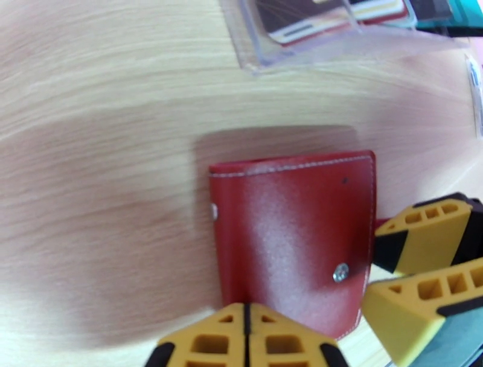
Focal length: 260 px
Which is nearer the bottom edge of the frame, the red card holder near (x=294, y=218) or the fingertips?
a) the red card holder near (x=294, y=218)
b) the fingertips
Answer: b) the fingertips
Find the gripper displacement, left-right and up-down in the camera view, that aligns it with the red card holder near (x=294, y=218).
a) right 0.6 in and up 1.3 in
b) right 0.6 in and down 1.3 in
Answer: a) right 0.6 in and up 1.3 in
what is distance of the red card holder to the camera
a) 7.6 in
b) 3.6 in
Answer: b) 3.6 in
